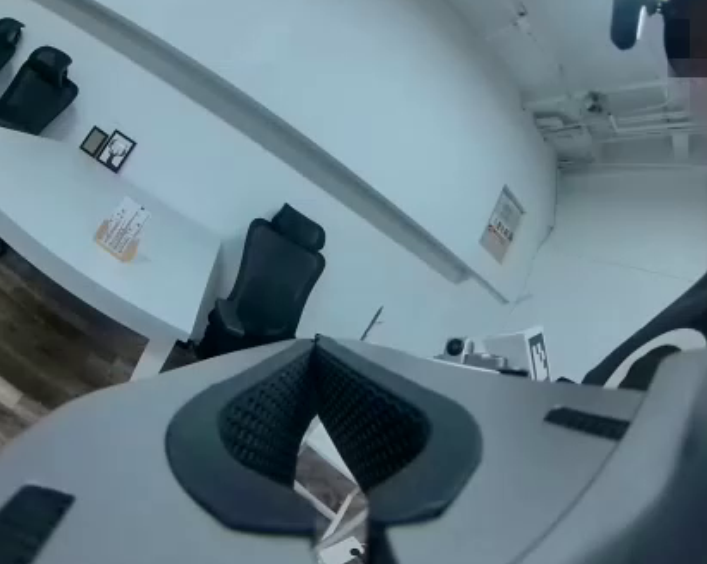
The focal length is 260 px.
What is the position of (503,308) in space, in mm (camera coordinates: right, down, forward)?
(1473, 305, 2490)

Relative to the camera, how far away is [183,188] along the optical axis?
1142 mm

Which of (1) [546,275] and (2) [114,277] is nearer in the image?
(2) [114,277]

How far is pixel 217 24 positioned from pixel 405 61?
114.8 centimetres

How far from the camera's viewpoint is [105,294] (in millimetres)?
370

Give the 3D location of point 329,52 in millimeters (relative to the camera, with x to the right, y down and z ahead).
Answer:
(-97, -1249, 1070)

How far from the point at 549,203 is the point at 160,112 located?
3337 mm

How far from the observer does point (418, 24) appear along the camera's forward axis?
1216mm

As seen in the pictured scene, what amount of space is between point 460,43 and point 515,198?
4.411 feet

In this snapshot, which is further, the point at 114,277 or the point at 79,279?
the point at 114,277

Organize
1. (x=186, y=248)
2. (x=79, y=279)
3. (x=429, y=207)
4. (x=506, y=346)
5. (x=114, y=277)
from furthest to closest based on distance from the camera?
(x=429, y=207) > (x=186, y=248) > (x=114, y=277) > (x=79, y=279) > (x=506, y=346)

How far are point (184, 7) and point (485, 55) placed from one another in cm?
218.9

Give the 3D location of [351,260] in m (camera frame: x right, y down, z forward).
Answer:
(-0.010, -0.135, 1.665)

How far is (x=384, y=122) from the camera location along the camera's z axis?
1333mm

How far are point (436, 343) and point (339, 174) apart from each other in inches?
63.04

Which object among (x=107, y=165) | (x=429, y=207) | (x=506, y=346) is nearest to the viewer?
(x=506, y=346)

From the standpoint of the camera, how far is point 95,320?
1047 mm

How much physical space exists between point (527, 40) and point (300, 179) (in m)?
2.089

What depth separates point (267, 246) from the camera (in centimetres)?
127.8

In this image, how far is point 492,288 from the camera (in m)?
2.190

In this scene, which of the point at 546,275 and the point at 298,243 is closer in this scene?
the point at 298,243

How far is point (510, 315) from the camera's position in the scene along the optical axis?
7.806 feet

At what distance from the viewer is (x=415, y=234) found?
1801mm
